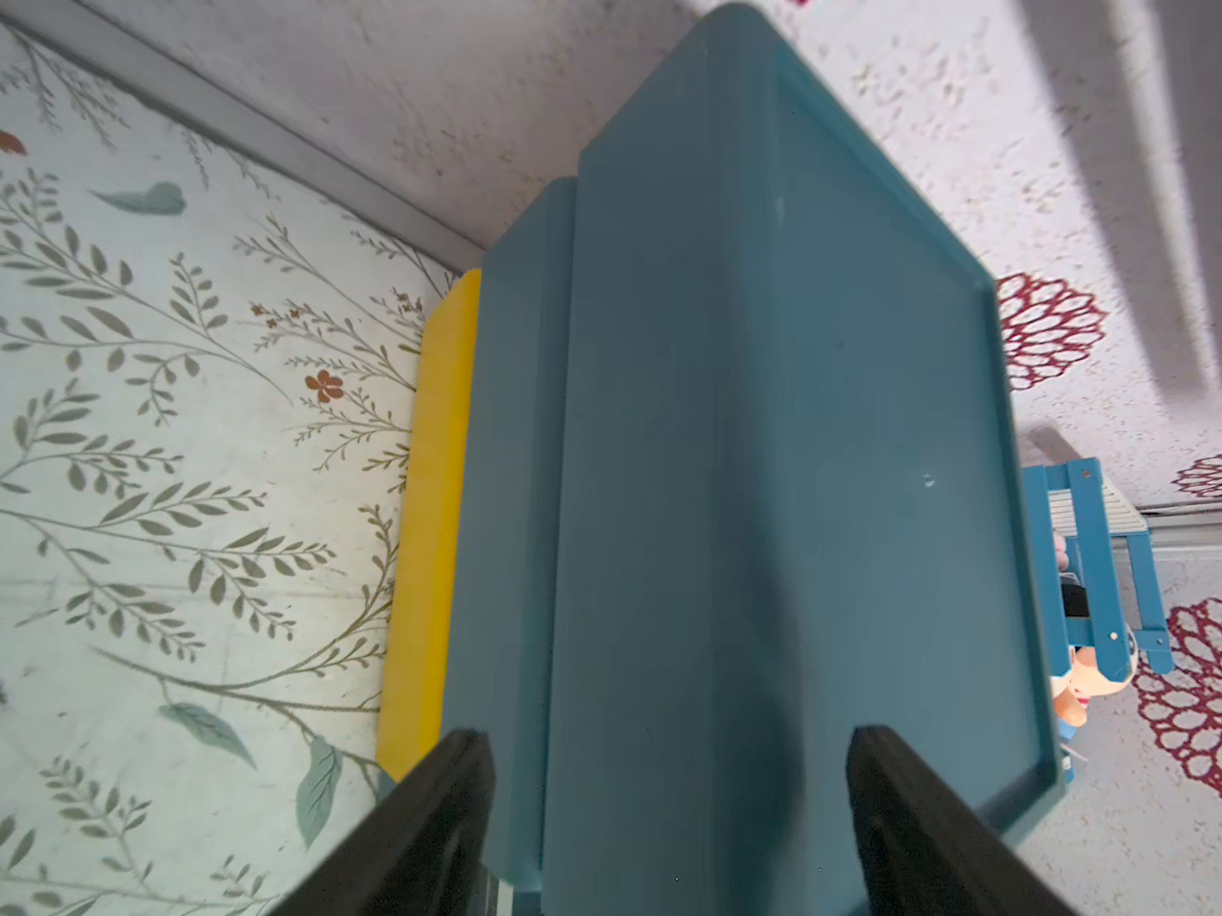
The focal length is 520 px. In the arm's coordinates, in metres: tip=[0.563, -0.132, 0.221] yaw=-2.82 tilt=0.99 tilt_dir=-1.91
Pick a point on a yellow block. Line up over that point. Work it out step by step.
Yellow block: pixel (445, 372)
Spot straight below the gripper: (662, 747)
Offset right in the image ≈ -0.003 m
Offset up in the image ≈ 0.116 m
Image right, in the arm's axes = (cos(yaw), sin(yaw)) = (cos(-2.82), sin(-2.82)) = (-0.949, -0.316)
Image up, in the arm's axes = (-sin(yaw), cos(yaw)) = (0.316, -0.949)
Move = offset right × image right + offset up × image up = -0.003 × (-0.949, -0.316) + 0.116 × (0.316, -0.949) = (0.040, -0.109) m
Target = tip + move = (0.563, -0.132) + (0.040, -0.109) = (0.603, -0.241) m
Distance to move = √(0.040² + (-0.109)²) = 0.116 m
Already lined up (within 0.02 m)? 0.116 ≥ 0.02, so no
